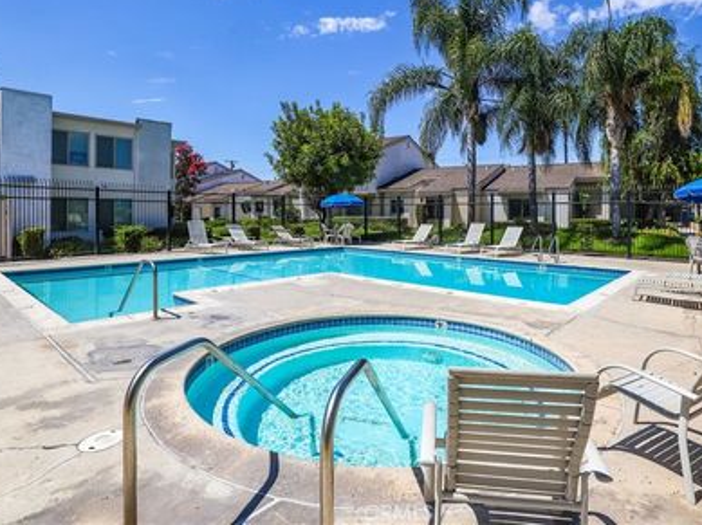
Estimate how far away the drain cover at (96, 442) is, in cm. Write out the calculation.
Edges: (76, 448), (122, 435)
True size ≈ 35.2 cm
Apparent size = √((122 - 76)² + (448 - 435)²) = 48 px
Focal length ≈ 460 px
Depth = focal length · true size / apparent size = 460 · 35.2 / 48 = 337.3 cm
